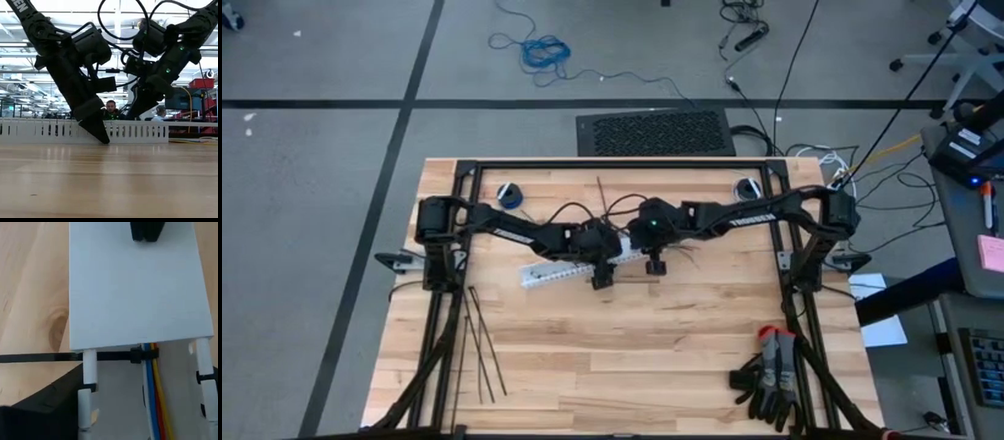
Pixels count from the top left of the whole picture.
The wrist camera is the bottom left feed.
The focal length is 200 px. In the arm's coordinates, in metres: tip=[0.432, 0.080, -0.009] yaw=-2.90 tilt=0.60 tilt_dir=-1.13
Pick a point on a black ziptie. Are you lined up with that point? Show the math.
Black ziptie: pixel (6, 358)
Spot straight below the gripper: (147, 367)
Error right in the picture: about -0.085 m
Error up in the picture: about 0.007 m
Picture right, in the arm's axes = (cos(yaw), sin(yaw)) = (cos(-2.90), sin(-2.90)) = (-0.971, -0.239)
Picture up, in the arm's axes = (-sin(yaw), cos(yaw)) = (0.239, -0.971)
Move = error right * picture right + error up * picture up = -0.085 * (-0.971, -0.239) + 0.007 * (0.239, -0.971) = (0.084, 0.014) m
New position = tip + move = (0.432, 0.080) + (0.084, 0.014) = (0.516, 0.094) m
Distance to move = sqrt(0.084^2 + 0.014^2) = 0.085 m
Lined up (within 0.02 m)? 0.085 >= 0.02, so no
